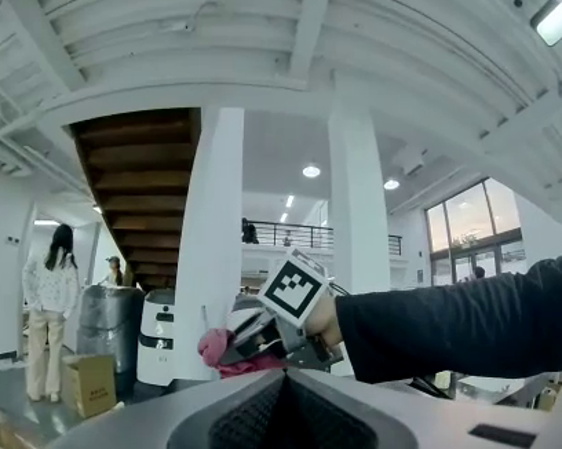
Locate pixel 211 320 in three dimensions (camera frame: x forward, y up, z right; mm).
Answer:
(1344, -675, -507)

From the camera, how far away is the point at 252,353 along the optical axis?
237 mm

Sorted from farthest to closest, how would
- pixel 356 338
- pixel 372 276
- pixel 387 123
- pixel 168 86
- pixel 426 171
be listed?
pixel 426 171 → pixel 387 123 → pixel 168 86 → pixel 372 276 → pixel 356 338

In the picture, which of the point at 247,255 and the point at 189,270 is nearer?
the point at 189,270

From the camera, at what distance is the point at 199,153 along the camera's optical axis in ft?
4.33

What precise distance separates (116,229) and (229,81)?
2190mm

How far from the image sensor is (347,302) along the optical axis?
24.4 cm

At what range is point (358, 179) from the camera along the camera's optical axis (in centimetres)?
111.0

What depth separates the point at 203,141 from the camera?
135.5cm

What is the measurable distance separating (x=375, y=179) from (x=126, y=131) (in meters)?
2.07

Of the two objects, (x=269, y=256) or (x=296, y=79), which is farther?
(x=269, y=256)

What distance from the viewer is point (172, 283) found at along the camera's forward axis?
2.82 metres

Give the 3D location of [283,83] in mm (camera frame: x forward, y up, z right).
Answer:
(1306, 945, 13)

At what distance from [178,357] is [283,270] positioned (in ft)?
3.52

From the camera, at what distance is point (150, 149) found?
1.82 metres

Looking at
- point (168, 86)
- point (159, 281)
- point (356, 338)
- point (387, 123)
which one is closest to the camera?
point (356, 338)

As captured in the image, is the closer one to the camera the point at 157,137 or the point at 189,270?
the point at 189,270

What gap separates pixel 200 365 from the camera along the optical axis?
1.02 meters

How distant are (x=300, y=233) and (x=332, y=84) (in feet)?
19.94

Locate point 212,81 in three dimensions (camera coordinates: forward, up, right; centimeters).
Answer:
(126.6, 96.1, -44.0)

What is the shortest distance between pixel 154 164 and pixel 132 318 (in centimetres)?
161.1

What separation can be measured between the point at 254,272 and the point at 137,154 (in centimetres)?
541.2

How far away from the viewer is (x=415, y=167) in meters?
5.37
